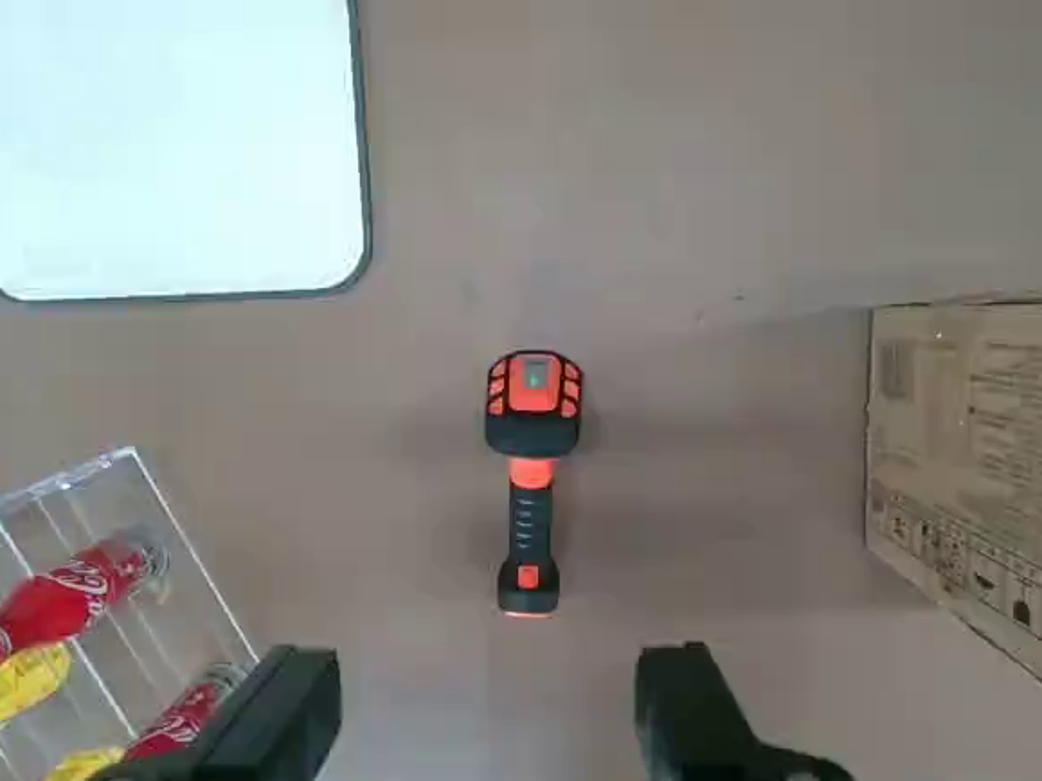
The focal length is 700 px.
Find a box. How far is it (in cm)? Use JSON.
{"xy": [988, 391], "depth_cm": 39.7}
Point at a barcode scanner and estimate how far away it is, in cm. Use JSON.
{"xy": [533, 414], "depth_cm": 48.1}
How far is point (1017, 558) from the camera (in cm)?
37.8
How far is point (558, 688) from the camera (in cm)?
61.0
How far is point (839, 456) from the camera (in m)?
0.567
